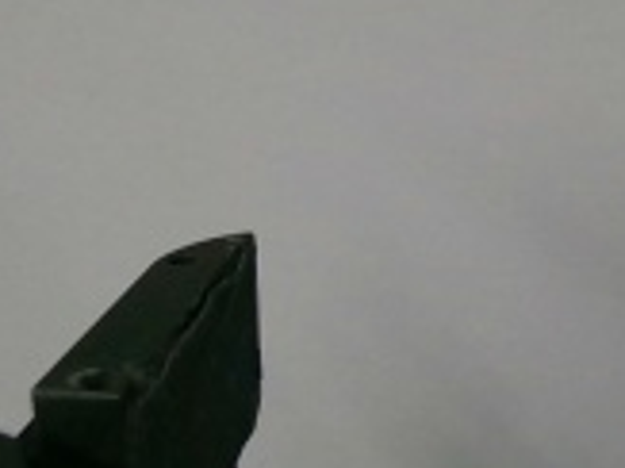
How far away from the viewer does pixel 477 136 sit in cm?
19.5

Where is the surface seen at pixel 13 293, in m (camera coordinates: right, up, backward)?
(-0.069, -0.014, -0.207)

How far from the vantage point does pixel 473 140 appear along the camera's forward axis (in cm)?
19.5

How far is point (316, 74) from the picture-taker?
0.740 ft

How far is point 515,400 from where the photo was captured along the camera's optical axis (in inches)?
5.97

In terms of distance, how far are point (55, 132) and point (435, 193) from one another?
4.45 inches

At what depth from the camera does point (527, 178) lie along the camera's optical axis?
183 millimetres

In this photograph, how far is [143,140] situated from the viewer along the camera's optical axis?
229mm

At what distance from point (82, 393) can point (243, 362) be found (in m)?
0.028

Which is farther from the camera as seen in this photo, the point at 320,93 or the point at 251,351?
the point at 320,93

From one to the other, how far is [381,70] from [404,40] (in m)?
0.013

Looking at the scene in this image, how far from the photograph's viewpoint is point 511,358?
157mm

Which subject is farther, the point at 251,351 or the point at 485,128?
the point at 485,128

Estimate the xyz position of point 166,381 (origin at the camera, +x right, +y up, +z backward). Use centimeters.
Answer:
(-1.2, -1.3, -7.6)

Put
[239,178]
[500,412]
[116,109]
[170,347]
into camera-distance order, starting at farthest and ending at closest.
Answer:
1. [116,109]
2. [239,178]
3. [500,412]
4. [170,347]

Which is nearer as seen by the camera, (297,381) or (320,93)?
(297,381)

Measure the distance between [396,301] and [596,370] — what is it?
44 mm

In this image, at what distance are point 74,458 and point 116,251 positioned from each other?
0.451 ft

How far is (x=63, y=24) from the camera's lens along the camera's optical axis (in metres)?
0.275

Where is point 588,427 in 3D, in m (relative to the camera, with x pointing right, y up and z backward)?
(0.050, -0.035, -0.144)

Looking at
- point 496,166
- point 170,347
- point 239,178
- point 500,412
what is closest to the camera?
point 170,347

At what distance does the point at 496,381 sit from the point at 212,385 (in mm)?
82

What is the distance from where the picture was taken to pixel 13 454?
73mm
